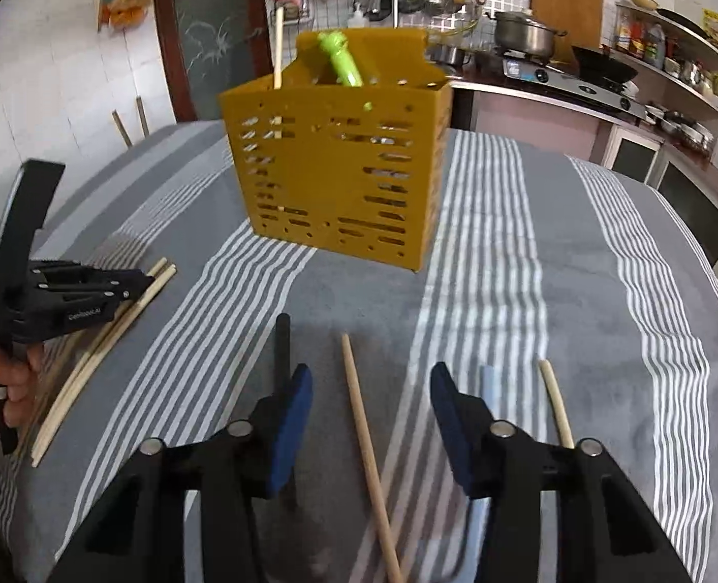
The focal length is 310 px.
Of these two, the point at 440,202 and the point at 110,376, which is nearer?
the point at 110,376

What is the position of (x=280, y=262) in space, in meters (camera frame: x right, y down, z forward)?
(-0.061, -0.022, 0.237)

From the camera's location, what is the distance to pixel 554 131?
0.867 meters

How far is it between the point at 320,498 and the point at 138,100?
6.646 ft

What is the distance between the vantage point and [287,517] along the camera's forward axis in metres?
0.121

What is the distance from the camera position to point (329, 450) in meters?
0.146

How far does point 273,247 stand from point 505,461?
23.1 cm

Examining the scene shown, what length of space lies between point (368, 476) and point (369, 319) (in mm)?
98

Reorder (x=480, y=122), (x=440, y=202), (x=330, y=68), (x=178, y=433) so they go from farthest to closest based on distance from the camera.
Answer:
(x=480, y=122) > (x=440, y=202) > (x=330, y=68) > (x=178, y=433)

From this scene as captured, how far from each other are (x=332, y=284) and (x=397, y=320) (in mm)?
55

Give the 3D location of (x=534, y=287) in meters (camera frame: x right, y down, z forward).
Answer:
(0.131, -0.003, 0.207)

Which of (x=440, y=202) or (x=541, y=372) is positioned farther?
(x=440, y=202)

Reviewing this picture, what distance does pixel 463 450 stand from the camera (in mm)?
73

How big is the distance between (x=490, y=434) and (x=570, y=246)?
24.1 centimetres

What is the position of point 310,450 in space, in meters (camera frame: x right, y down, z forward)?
(-0.025, 0.082, 0.146)

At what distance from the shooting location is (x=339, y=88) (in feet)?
0.488

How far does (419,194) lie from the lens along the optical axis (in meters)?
0.183

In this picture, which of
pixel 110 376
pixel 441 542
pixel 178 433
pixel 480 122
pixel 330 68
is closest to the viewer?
pixel 441 542

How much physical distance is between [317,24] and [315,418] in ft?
5.074

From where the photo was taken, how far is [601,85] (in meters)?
0.746

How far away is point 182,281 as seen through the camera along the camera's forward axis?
230mm

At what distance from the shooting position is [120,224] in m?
0.297
